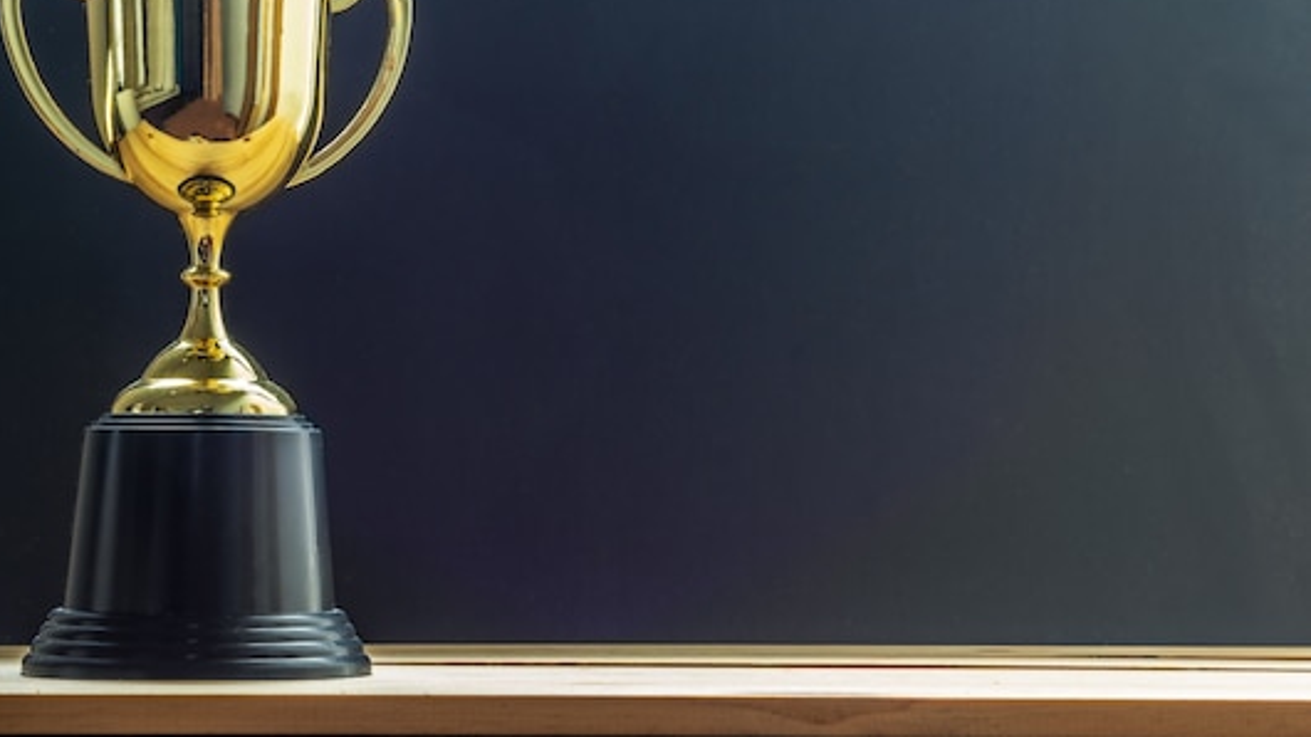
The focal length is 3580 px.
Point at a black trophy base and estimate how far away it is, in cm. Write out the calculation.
Position in the image: (199, 557)
Endpoints: (33, 641), (325, 523)
Span in pixels = √((325 − 33)² + (641 − 523)²) = 315 px
True span ≈ 10.6 cm
Depth = focal length × true span ÷ span in pixels = 3580 × 10.6 ÷ 315 = 120.5 cm
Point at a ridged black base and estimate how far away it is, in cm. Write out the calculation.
Position in the image: (196, 646)
Endpoints: (33, 646), (362, 646)
Span in pixels = 362 − 33 = 329 px
True span ≈ 11.0 cm
Depth = focal length × true span ÷ span in pixels = 3580 × 11.0 ÷ 329 = 119.7 cm
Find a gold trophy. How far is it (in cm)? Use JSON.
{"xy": [201, 404], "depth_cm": 122.6}
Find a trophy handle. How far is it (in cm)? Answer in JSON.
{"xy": [25, 50], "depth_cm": 128.6}
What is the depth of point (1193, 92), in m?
1.45
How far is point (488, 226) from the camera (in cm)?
141.6
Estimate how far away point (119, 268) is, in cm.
140.0
